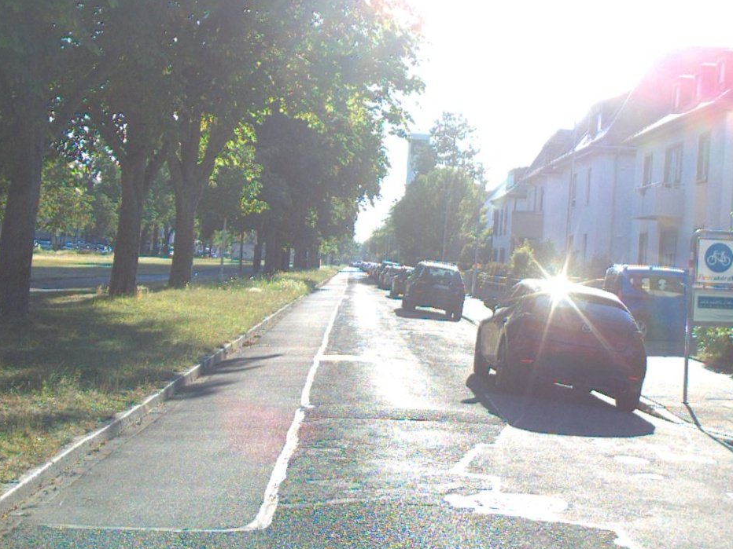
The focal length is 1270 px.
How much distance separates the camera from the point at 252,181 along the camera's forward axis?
195 ft

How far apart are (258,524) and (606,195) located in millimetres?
54820

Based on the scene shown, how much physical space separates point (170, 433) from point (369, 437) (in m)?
1.80

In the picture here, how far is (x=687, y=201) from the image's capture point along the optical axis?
45011 millimetres

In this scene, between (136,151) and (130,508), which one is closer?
(130,508)

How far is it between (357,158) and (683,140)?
117 ft

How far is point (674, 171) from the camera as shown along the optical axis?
47938 mm

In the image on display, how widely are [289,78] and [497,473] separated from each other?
2679 cm

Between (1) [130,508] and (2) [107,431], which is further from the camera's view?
(2) [107,431]

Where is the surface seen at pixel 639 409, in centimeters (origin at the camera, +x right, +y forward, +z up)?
(346, 1617, -164)

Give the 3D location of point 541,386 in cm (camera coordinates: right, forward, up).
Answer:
(239, 1738, -146)

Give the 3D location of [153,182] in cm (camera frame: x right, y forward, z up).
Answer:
(-509, 3040, 211)

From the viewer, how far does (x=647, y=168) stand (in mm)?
51951

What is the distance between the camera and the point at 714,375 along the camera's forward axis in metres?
21.4

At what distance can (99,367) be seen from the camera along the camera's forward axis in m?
14.4

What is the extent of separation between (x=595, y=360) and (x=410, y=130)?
22.4 metres

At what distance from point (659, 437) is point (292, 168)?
56.0 metres

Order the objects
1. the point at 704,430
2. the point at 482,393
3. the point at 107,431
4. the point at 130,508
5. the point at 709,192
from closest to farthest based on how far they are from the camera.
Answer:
1. the point at 130,508
2. the point at 107,431
3. the point at 704,430
4. the point at 482,393
5. the point at 709,192

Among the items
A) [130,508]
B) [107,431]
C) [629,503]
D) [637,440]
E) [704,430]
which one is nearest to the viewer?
[130,508]

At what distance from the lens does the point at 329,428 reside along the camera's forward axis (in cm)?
1168

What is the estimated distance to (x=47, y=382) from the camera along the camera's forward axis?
1243cm

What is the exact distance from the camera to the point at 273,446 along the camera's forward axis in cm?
1061
